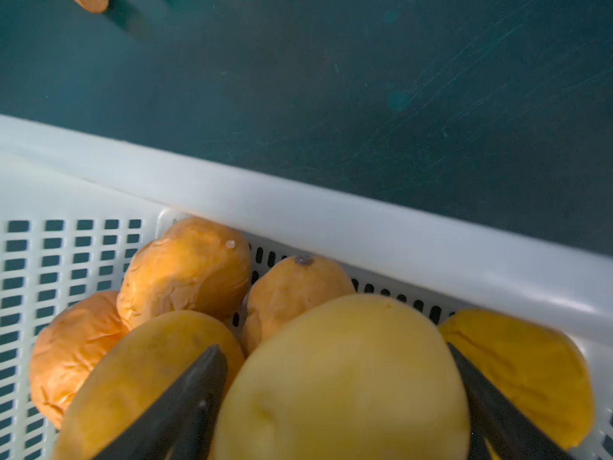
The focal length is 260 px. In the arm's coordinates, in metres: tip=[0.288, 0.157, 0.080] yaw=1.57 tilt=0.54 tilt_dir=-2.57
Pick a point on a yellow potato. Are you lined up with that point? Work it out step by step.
Yellow potato: at (345, 378)
Where the gripper would land: (324, 365)
Offset right in the picture ≈ 0.014 m
Offset up in the picture ≈ 0.015 m, after correcting for the viewing angle (in raw pixels, the point is below the landing spot)
Picture right, in the arm's axes = (cos(yaw), sin(yaw)) = (cos(1.57), sin(1.57)) = (0.001, 1.000)
Picture up, in the arm's axes = (-sin(yaw), cos(yaw)) = (-1.000, 0.001)
Move = offset right · picture right + offset up · picture up = 0.014 · (0.001, 1.000) + 0.015 · (-1.000, 0.001) = (-0.015, 0.014) m
Goal = tip + move = (0.288, 0.157) + (-0.015, 0.014) = (0.273, 0.171) m
Length of the move = √((-0.015)² + 0.014²) = 0.021 m
Lined up (within 0.02 m)? 0.021 ≥ 0.02, so no
